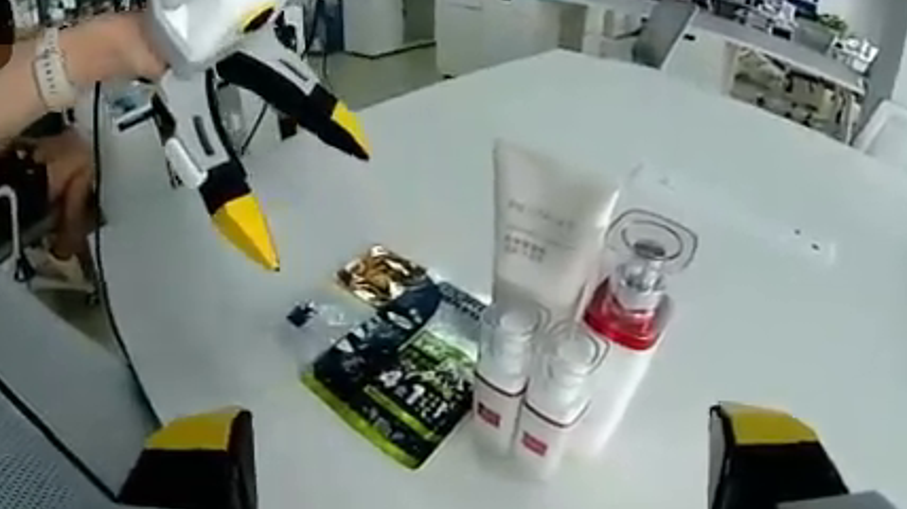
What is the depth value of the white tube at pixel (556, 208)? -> around 19.3 centimetres
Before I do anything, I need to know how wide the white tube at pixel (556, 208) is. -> around 4.9 centimetres
